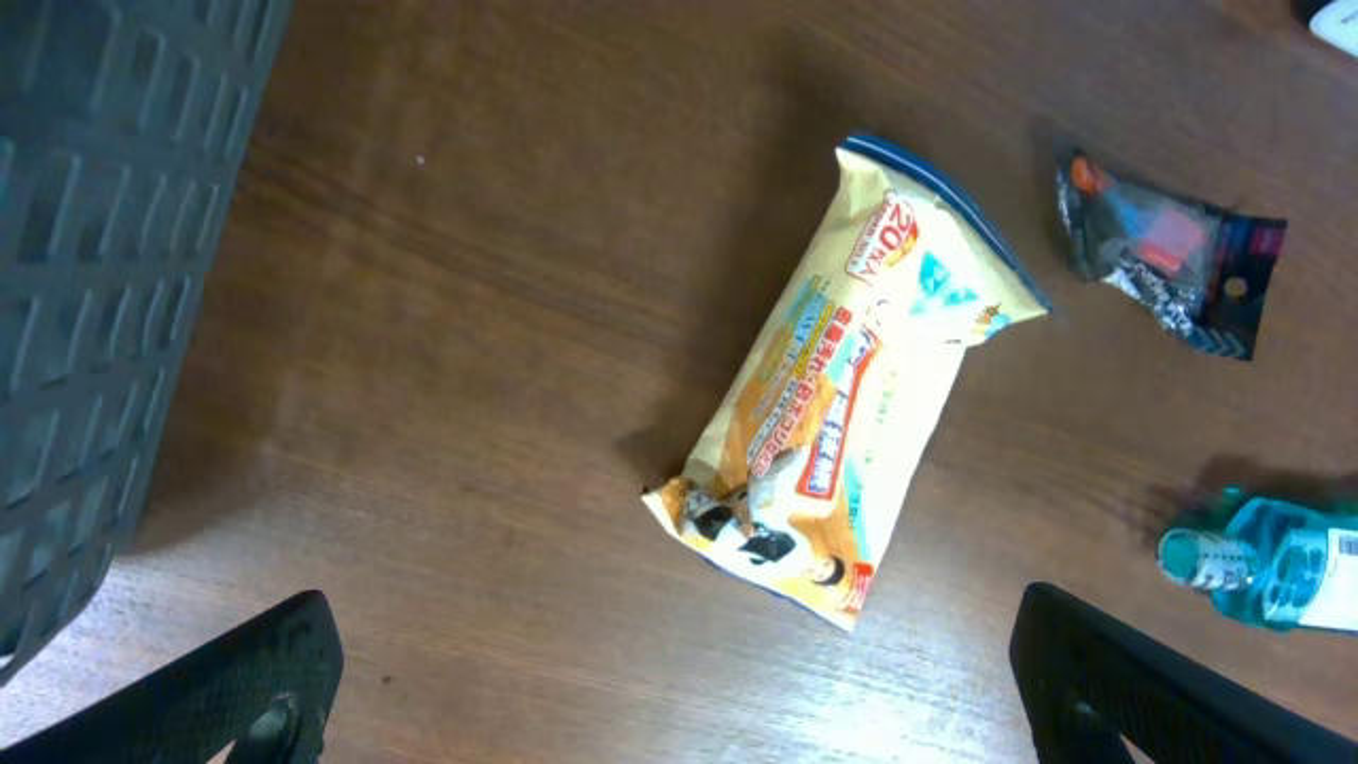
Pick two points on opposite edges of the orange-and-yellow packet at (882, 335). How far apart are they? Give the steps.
Real span ≈ 19.5 cm
Opposite edges: (746, 579), (962, 194)
Span in the image = √((962 - 746)² + (579 - 194)²) = 441 px
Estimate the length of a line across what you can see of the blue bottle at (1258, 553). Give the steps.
Real span ≈ 7.1 cm
Opposite edges: (1257, 624), (1260, 497)
Span in the image = √((1260 - 1257)² + (624 - 497)²) = 127 px
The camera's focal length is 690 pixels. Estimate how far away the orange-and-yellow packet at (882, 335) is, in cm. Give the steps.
Distance = focal length × real span / span in the image = 690 × 19.5 / 441 = 30.5 cm
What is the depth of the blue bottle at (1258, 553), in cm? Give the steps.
Distance = focal length × real span / span in the image = 690 × 7.1 / 127 = 38.6 cm
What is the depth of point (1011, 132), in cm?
34.8
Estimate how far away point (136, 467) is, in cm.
27.5
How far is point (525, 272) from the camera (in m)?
0.319
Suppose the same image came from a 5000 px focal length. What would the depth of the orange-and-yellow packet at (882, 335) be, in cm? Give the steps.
Distance = focal length × real span / span in the image = 5000 × 19.5 / 441 = 221.1 cm
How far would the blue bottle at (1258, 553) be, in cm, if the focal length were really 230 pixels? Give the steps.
Distance = focal length × real span / span in the image = 230 × 7.1 / 127 = 12.9 cm
